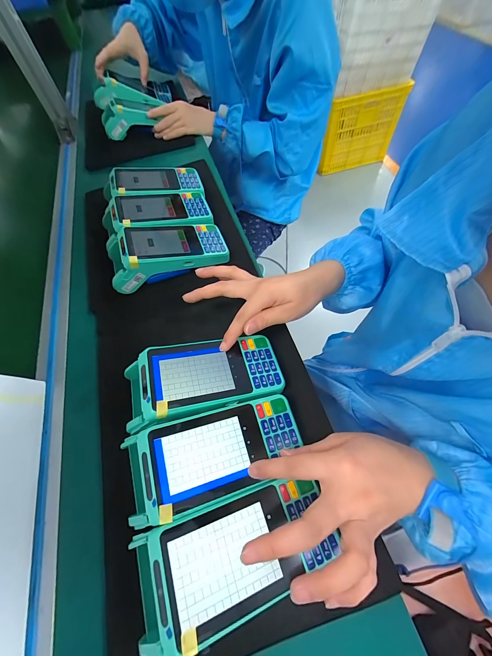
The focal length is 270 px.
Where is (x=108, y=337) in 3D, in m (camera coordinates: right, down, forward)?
(-0.191, 0.014, 0.371)

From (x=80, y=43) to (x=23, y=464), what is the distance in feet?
4.502

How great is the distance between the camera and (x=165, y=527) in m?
0.207

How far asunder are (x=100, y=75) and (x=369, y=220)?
2.024 feet

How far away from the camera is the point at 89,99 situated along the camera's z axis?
2.291 feet

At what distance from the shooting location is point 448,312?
225 mm

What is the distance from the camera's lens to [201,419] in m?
0.252

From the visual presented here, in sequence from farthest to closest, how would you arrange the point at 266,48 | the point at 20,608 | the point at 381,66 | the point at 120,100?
the point at 381,66, the point at 120,100, the point at 266,48, the point at 20,608

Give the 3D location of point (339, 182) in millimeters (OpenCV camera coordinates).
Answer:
(650, -1017, 1860)

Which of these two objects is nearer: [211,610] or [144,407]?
[211,610]

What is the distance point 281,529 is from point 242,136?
71.0 cm

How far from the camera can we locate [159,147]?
603 millimetres

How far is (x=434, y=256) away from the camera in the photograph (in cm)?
20.9

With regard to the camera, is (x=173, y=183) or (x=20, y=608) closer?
(x=20, y=608)

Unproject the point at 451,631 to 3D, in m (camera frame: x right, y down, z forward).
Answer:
(0.523, 0.775, 0.680)

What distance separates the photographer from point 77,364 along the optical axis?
13.83 inches

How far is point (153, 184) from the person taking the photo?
44.7 centimetres

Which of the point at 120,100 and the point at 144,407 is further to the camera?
the point at 120,100

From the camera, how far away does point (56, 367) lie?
0.348 m

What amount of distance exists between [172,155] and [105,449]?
0.600 metres

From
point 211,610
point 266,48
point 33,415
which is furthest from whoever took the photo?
point 266,48

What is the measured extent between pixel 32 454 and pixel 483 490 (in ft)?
1.461

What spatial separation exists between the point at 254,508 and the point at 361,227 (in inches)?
15.80
